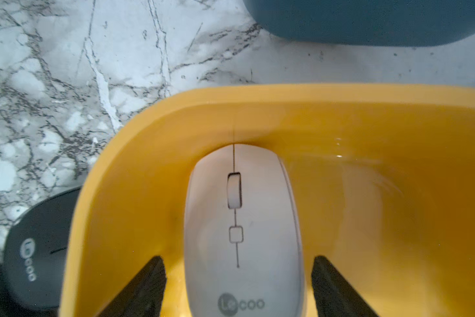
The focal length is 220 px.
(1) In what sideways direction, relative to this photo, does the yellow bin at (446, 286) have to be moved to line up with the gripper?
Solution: left
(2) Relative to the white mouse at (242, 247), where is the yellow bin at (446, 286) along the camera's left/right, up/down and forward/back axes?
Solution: 0.099 metres right; 0.022 metres down; 0.009 metres forward
